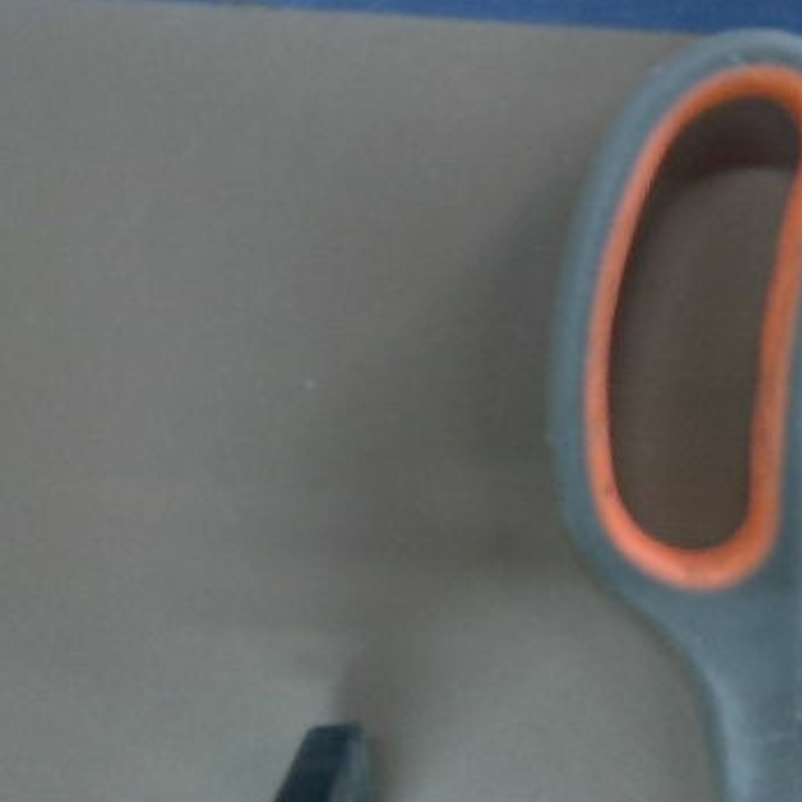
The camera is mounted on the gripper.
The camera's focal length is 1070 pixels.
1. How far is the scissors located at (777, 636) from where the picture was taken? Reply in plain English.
The scissors appear at a camera distance of 5.5 inches.
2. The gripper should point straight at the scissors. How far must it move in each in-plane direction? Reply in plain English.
Getting the TCP in line with the scissors takes 0.7 inches right and 1.0 inches up.
